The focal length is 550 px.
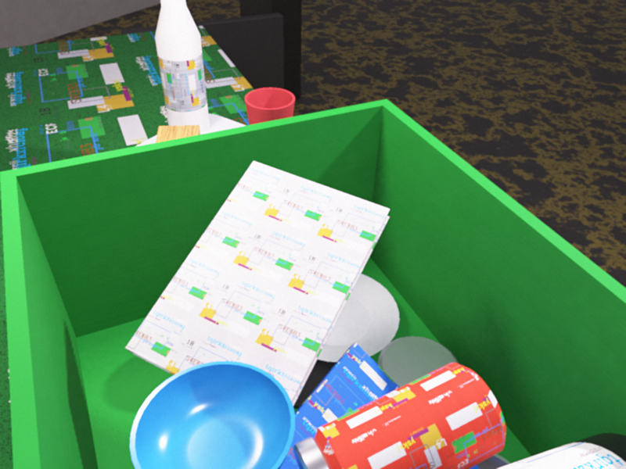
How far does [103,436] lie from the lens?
1.734ft

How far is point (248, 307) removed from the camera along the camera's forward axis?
44.1cm

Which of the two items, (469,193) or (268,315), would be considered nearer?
(268,315)

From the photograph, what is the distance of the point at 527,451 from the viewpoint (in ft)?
1.73

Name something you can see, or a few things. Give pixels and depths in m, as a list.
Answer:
- book (264, 279): 0.453 m

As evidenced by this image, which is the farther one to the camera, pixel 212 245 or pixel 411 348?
pixel 411 348

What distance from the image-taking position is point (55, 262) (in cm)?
55.3

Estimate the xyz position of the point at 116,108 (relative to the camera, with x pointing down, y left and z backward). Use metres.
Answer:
(-0.246, 0.382, -1.071)

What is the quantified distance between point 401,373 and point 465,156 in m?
2.06

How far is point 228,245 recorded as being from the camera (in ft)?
1.55

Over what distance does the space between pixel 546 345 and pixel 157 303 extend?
32.8cm

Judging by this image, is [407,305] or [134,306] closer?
[134,306]

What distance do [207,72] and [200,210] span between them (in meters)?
0.72

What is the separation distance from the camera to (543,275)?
17.66 inches

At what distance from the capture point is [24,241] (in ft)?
1.42

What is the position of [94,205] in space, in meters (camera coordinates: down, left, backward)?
(-0.028, 0.213, -0.535)

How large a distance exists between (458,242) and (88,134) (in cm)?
72.7

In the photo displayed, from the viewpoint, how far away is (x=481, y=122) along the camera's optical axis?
2.73 m
